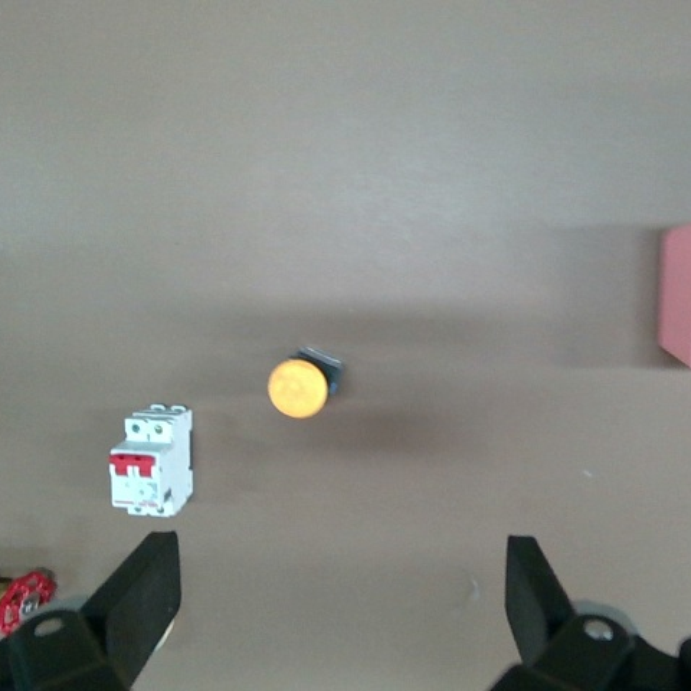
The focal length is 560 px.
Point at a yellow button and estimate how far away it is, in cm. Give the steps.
Pixel: (297, 387)
Opposite edges: (276, 367), (319, 409)
Apparent size = √((319 − 276)² + (409 − 367)²) = 60 px
Real size ≈ 4.0 cm
Distance = focal length × real size ÷ apparent size = 560 × 4.0 ÷ 60 = 37.3 cm
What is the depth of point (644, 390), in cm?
44.7
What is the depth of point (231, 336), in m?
0.45
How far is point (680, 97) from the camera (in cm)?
41.0
